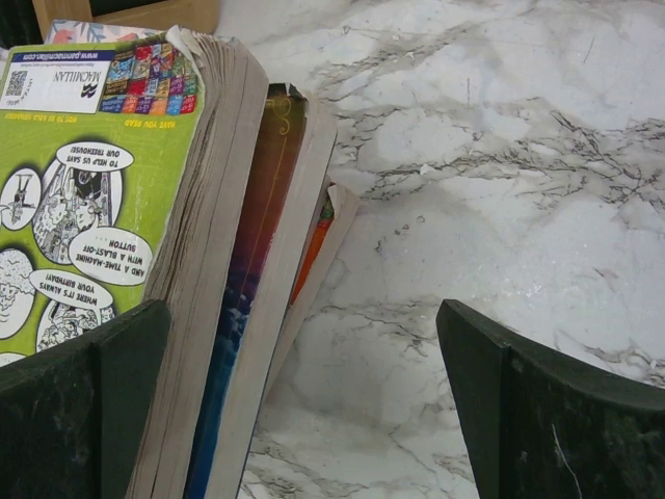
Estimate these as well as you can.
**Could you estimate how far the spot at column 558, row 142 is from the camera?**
Looks like 31.2cm.

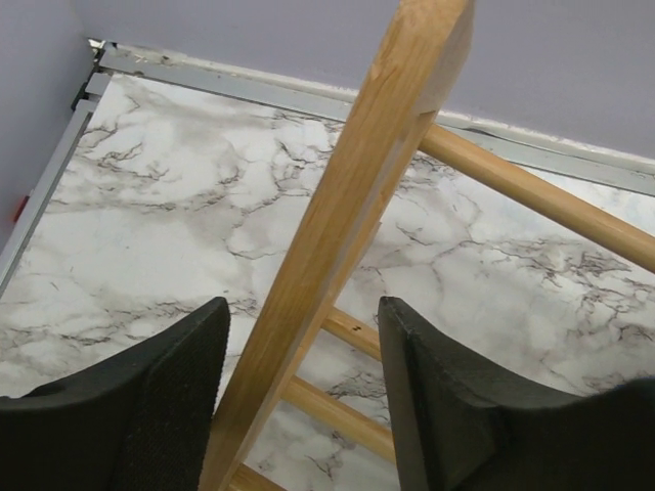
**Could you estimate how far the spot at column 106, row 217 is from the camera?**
Looks like 31.7cm.

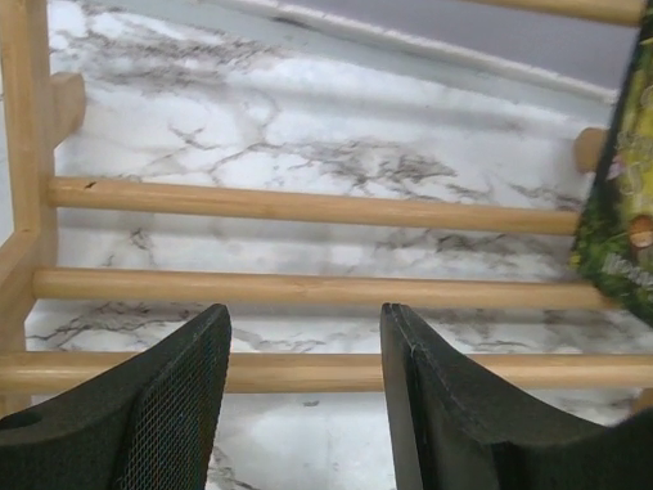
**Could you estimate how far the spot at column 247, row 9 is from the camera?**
Looks like 38.6cm.

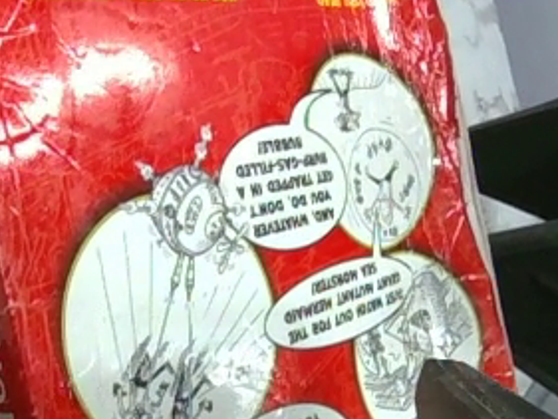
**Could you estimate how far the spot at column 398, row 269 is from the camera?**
Looks like 19.7cm.

